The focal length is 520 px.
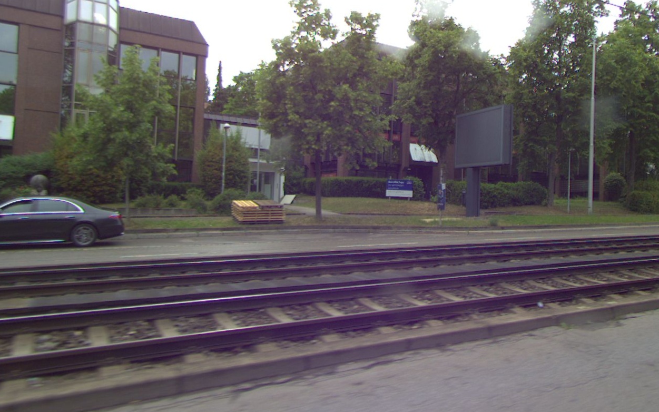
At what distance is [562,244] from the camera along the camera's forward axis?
1425 cm

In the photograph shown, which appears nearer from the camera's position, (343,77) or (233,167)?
(343,77)

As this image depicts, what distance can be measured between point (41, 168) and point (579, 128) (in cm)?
3133

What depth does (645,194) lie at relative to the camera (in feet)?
120

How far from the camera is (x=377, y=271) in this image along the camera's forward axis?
27.9 ft

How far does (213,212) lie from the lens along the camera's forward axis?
24872 mm

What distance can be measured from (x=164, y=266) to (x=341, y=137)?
43.1ft

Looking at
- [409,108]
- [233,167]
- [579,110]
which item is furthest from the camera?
[579,110]

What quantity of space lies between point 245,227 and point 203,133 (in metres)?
12.5

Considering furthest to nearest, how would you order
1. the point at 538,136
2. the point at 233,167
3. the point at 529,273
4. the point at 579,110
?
the point at 538,136
the point at 579,110
the point at 233,167
the point at 529,273

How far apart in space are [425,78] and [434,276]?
22786 millimetres

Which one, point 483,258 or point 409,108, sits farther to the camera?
point 409,108

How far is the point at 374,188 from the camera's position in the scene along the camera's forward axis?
35.7 m

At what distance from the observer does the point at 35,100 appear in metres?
28.9

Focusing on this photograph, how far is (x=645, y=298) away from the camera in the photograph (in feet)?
21.1

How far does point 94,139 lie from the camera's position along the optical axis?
2000cm

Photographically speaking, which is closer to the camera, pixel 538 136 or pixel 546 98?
pixel 546 98

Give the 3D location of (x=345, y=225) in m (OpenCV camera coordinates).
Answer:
(0.74, 0.80, 22.80)

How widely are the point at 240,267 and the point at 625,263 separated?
764cm

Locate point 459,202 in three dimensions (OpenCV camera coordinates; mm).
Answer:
(7832, -202, 30829)

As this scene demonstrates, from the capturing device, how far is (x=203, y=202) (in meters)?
25.5

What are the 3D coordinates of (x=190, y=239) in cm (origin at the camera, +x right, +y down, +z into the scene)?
(-452, 105, 1735)

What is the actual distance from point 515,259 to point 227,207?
58.4ft
